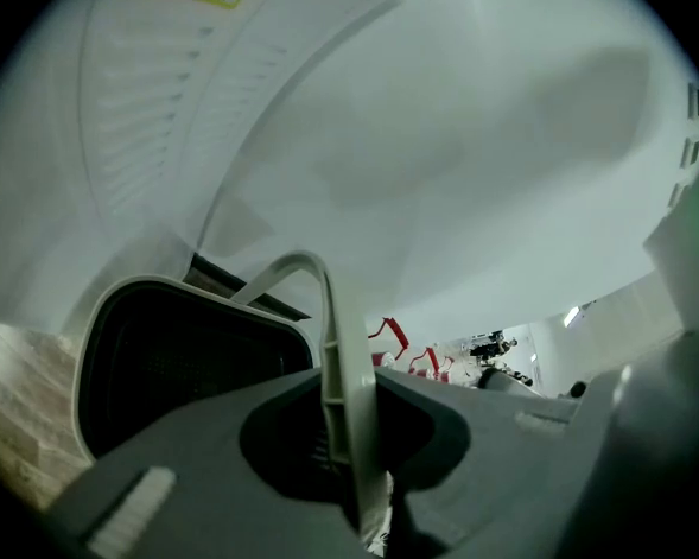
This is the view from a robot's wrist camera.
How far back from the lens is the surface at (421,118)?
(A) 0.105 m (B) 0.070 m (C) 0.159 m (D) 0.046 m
(C)
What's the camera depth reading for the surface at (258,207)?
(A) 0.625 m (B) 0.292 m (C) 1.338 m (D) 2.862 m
(B)
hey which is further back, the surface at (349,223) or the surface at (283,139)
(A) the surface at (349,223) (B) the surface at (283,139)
(A)
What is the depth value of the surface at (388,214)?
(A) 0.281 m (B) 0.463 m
(A)
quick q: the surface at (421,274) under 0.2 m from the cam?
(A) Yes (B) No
(B)
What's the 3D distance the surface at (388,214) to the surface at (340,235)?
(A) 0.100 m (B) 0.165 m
(A)
